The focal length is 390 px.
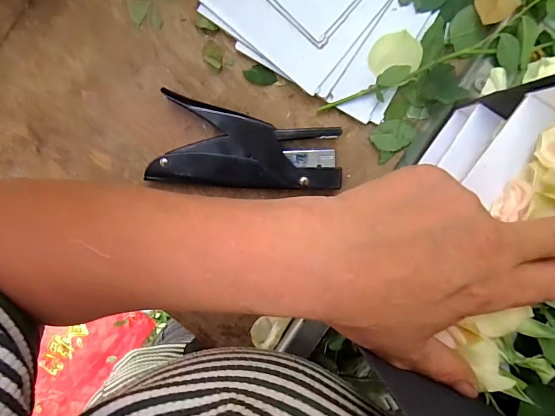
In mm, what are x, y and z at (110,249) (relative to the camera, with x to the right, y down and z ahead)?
(-76, 19, 173)

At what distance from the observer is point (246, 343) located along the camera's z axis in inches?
13.58

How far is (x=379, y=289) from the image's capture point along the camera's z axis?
171mm

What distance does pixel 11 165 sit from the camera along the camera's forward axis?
0.320 m

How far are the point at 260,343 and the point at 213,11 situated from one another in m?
0.274

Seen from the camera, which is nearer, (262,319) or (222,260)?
(222,260)

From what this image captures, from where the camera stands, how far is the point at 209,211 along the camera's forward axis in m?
0.181

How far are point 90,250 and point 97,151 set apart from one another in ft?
0.584

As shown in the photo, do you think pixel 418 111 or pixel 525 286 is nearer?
pixel 525 286

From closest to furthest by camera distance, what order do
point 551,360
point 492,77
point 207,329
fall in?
point 551,360 < point 492,77 < point 207,329

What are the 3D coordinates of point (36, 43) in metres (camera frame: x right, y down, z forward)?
(-0.195, -0.132, 0.309)

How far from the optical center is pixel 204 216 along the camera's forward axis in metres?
0.179

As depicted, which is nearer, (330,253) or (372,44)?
(330,253)

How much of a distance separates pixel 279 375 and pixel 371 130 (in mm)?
224

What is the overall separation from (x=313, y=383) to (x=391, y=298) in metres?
0.052

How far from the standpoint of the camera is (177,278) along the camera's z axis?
17.2cm

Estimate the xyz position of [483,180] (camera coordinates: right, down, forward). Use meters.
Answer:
(0.116, -0.015, 0.237)

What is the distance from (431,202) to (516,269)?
49mm

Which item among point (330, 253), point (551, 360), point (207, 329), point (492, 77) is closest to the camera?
point (330, 253)

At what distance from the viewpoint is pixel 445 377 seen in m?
0.205

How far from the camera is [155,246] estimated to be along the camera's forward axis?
0.174 metres

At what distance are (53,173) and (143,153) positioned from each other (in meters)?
0.081

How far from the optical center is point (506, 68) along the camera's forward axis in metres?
0.302
